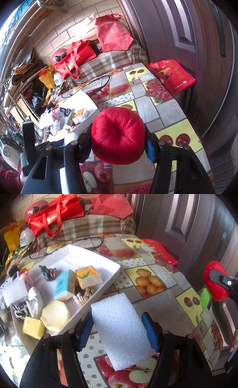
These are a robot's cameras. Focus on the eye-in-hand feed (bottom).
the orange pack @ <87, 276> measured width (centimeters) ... 5.2
